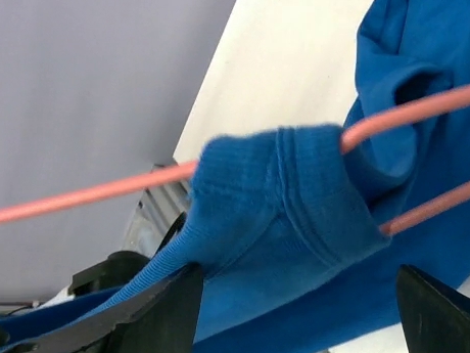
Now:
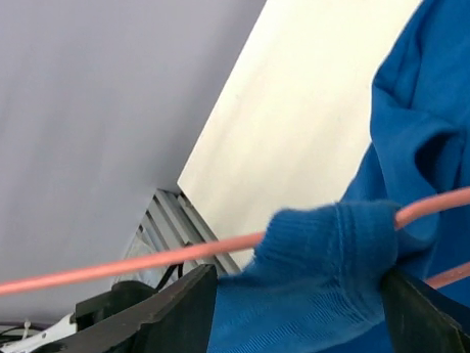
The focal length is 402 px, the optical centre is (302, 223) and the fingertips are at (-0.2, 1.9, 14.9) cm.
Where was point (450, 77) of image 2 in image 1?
[436, 17]
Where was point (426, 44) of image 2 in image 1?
out of view
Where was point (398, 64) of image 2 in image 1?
[384, 11]
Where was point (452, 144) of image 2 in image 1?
[436, 86]
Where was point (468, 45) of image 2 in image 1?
out of view
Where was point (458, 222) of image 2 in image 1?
[439, 159]
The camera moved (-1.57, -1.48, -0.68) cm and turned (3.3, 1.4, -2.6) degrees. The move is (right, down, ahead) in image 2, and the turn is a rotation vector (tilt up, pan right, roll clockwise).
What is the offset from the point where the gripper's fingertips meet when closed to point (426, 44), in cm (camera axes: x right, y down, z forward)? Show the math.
Same point in image 1: out of view, so can't triangulate
Estimated depth ≈ 30.6 cm
Right of the camera ≈ 9.6 cm
Down from the camera ≈ -13.8 cm
Offset = (right, down, depth) − fingertips = (9.6, -13.8, 30.6) − (-0.2, 1.9, 14.9) = (9.8, -15.7, 15.7) cm
Is that point where the fingertips would close? no
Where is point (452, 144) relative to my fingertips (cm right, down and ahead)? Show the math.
Same point in image 1: (436, 86)
Lens distortion: small
Corrected for the turn = (436, 86) rotated by (-3.3, -1.4, 2.6) degrees = (428, 118)
Disparity in y = 118 − 144 = -26 px
Pixels from centre = 118 − 223 = -105 px
Depth = (focal length × move down − pixels from centre × move ahead) / disparity = (402 × (-1.48) − (-105) × (-0.68)) / (-26) = (-594.96 − 71.4) / (-26) = -666.36 / (-26) = 25.6 cm
Right of the camera = (x − centre x) × depth / focal length = (452 − 302) × 25.6 / 402 = 9.6 cm
Down from the camera = (y − centre y) × depth / focal length = (144 − 223) × 25.6 / 402 = -5.0 cm
Offset = (right, down, depth) − fingertips = (9.6, -5.0, 25.6) − (-0.2, 1.9, 14.9) = (9.8, -6.9, 10.7) cm
Is that point where the fingertips would close? no
